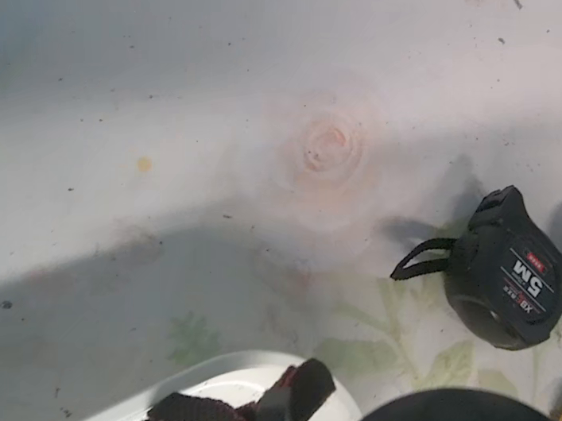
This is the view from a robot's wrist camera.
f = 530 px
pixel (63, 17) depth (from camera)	11 inches.
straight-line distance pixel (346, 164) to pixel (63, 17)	6 inches.
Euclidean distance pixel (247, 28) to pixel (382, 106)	3 inches.
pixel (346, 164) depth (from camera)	12 inches.
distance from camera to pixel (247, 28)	11 inches.
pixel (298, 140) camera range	11 inches.
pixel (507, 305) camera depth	10 inches.
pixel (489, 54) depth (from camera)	13 inches.
